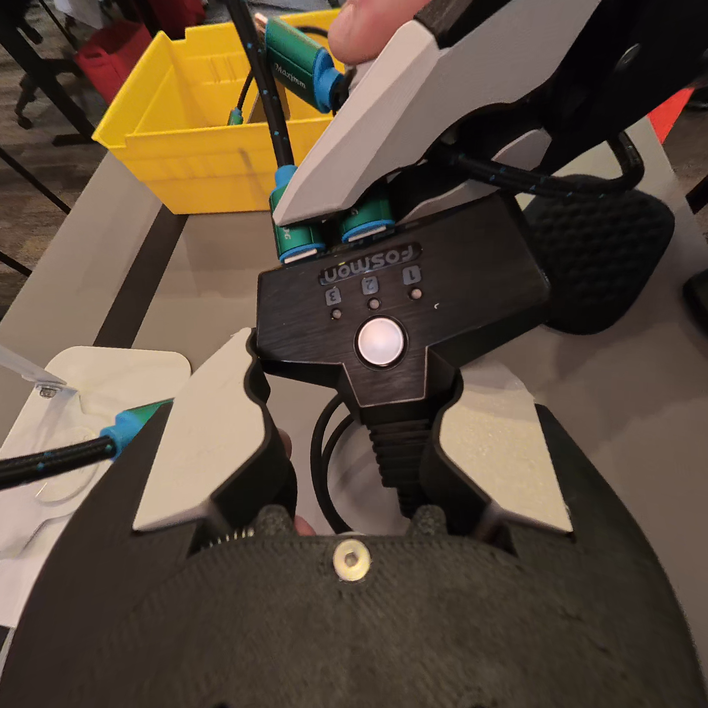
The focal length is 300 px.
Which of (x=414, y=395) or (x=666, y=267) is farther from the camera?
(x=666, y=267)

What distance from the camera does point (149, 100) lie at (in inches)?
13.79

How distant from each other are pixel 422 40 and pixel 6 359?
33.3 centimetres

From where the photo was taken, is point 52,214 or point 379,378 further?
point 52,214

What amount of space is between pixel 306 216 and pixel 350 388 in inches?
2.39

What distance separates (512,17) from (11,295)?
7.001ft

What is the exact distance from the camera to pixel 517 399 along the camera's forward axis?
8.6 centimetres

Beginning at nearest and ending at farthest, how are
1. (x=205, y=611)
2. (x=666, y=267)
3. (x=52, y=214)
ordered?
(x=205, y=611) < (x=666, y=267) < (x=52, y=214)

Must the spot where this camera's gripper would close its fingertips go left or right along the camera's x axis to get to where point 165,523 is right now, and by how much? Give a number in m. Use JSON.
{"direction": "left", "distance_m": 0.037}

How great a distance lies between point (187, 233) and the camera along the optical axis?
1.229 feet

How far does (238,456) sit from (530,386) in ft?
0.84

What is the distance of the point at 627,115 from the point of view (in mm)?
108

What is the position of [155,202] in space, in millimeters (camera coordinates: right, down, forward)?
(-270, -206, 404)

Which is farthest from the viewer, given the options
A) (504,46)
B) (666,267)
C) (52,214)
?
(52,214)

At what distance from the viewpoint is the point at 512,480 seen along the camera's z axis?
6.5cm

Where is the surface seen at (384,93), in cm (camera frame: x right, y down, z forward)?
(0.8, -6.7, 7.6)

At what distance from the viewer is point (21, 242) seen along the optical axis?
1549 millimetres

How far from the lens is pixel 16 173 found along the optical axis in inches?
71.82

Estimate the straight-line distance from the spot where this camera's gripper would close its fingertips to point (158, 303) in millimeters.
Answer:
296

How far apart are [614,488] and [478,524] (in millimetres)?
233

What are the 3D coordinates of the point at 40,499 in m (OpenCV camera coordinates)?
(-0.264, 0.123, 0.250)

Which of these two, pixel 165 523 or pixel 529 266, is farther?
pixel 529 266

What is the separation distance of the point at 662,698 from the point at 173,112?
0.57 m

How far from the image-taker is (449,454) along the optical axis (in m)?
0.07

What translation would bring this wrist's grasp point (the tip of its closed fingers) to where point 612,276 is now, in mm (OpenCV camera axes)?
(229, -58, 121)

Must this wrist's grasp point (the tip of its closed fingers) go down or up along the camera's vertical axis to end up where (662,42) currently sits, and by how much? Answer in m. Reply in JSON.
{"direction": "up", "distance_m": 0.079}

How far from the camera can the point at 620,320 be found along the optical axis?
26.6cm
